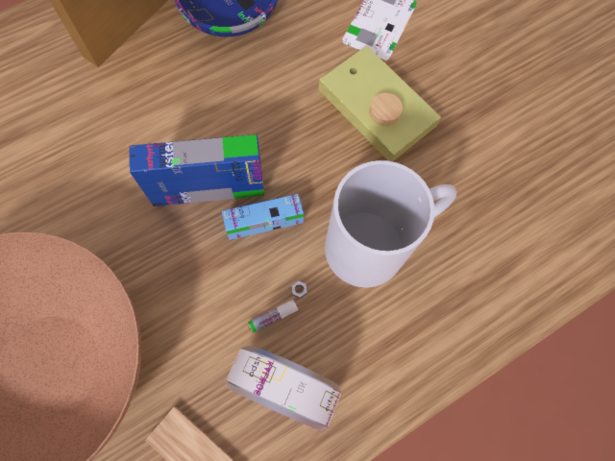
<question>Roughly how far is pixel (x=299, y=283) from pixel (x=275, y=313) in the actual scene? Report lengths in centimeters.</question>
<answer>3.4 centimetres</answer>
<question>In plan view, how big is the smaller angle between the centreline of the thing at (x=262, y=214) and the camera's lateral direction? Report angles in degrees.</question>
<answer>14 deg</answer>
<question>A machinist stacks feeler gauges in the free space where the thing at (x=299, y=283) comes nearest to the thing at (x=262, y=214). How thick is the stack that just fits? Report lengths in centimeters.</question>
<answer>5.4 centimetres</answer>
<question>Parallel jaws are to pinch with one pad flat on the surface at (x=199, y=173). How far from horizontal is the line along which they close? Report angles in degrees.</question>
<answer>0 deg</answer>
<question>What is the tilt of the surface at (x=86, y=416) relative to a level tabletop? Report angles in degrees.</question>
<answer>38 deg</answer>
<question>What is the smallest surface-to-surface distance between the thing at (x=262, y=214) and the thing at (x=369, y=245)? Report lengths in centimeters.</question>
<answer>2.5 centimetres</answer>
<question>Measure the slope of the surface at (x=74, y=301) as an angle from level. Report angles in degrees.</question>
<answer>38 deg</answer>
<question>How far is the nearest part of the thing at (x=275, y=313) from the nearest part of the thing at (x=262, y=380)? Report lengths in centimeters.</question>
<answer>2.3 centimetres</answer>
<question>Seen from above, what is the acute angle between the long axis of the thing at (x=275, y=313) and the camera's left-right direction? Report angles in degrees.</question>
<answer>27 deg</answer>
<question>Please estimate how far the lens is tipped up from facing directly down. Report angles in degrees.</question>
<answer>18 deg</answer>
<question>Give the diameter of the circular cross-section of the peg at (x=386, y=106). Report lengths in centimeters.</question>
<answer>3.0 centimetres</answer>
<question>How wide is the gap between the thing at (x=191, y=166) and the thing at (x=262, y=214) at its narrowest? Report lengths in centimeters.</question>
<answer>1.6 centimetres</answer>
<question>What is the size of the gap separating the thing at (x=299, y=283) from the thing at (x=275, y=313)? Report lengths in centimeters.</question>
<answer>0.4 centimetres</answer>
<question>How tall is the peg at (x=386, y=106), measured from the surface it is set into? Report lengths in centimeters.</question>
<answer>1.0 centimetres</answer>
